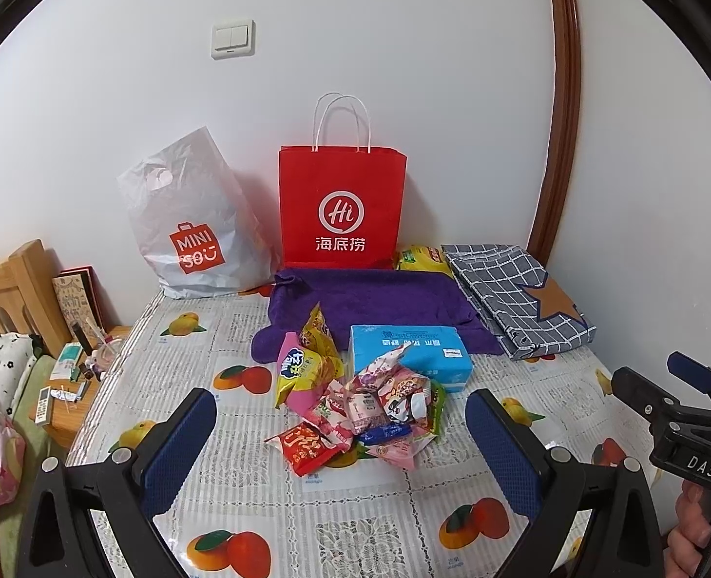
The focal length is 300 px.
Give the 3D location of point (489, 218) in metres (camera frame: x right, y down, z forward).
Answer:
(0.356, -0.191, 0.727)

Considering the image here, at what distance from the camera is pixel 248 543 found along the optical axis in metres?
0.19

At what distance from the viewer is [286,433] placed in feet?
0.96

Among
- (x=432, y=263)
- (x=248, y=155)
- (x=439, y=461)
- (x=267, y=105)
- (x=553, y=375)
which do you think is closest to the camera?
(x=439, y=461)

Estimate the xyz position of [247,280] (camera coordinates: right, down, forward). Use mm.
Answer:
(-211, -18, 562)

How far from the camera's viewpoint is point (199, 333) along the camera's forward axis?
45.0cm

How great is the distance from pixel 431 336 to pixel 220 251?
386mm

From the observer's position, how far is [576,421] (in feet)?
1.06

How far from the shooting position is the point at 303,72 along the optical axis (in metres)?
0.48

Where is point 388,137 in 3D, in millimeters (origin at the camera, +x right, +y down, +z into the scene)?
(73, -328, 588)

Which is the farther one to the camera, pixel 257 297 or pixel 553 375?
pixel 257 297

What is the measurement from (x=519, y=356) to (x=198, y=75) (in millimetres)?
809

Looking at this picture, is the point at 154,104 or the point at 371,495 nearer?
the point at 371,495

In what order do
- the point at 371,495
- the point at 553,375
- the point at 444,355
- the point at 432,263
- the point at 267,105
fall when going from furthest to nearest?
the point at 432,263, the point at 267,105, the point at 553,375, the point at 444,355, the point at 371,495

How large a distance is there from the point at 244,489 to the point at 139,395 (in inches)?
8.40

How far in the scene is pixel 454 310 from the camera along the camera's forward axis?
0.53 m

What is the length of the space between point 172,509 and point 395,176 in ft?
1.95

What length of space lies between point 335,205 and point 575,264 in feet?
2.08

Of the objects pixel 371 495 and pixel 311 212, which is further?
pixel 311 212

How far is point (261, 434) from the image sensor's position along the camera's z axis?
1.012 ft

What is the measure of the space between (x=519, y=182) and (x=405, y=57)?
1.415 feet

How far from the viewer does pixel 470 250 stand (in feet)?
2.24

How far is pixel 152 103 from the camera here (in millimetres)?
441
